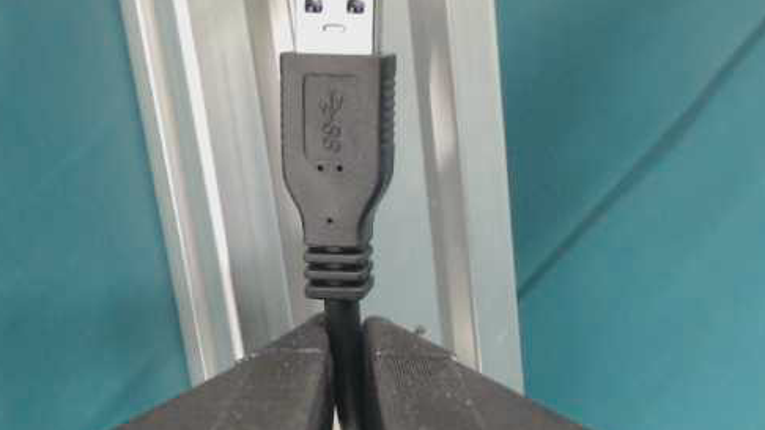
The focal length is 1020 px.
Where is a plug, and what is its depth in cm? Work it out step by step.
Location: (336, 76)
Edge pixels: (282, 129), (392, 129)
Apparent span = 392 - 282 = 110 px
True span ≈ 1.6 cm
Distance = focal length · true span / apparent span = 1020 · 1.6 / 110 = 14.8 cm
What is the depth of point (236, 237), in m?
0.18
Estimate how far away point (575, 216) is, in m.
0.24
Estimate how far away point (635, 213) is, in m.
0.25
